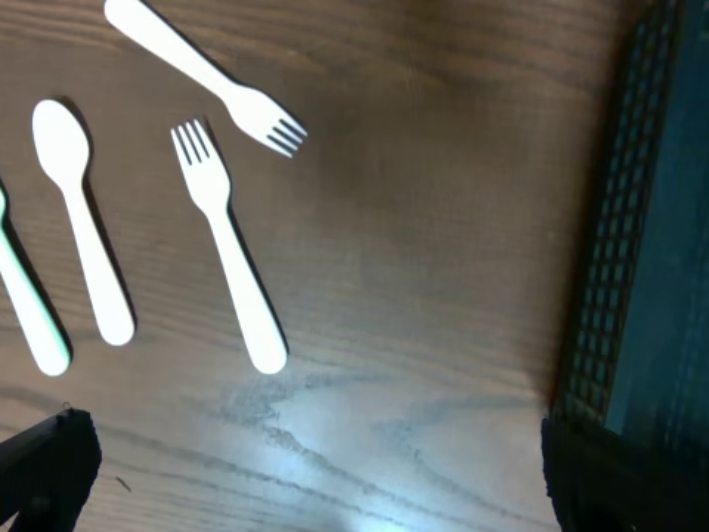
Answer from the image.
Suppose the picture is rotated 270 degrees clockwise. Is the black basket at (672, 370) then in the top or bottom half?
Top.
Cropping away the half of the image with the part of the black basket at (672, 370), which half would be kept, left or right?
Left.
